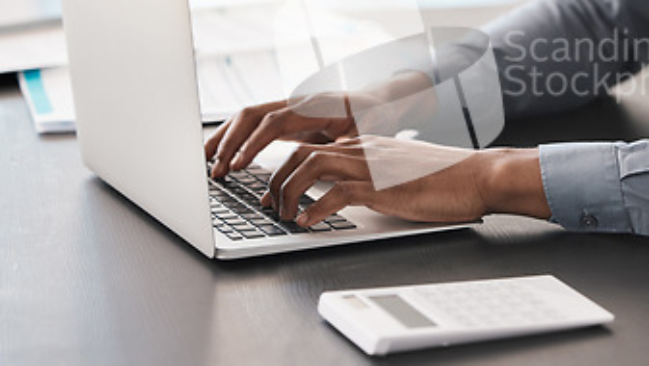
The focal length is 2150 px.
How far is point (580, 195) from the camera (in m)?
1.629
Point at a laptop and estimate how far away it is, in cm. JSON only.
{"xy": [166, 104], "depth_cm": 158.0}
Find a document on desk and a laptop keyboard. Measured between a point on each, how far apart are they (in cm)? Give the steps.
Document on desk: pixel (212, 87), depth ≈ 198.5 cm
Laptop keyboard: pixel (251, 212), depth ≈ 163.3 cm
Difference in the image plane ≈ 11.4 cm
Depth difference = 198.5 − 163.3 = 35.2 cm
Straight-line distance = √(difference in the image plane² + depth difference²) = √(11.4² + 35.2²) = 37.0 cm
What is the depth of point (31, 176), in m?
1.760
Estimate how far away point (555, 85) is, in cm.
195.0
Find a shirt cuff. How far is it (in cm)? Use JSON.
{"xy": [584, 185], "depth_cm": 162.9}
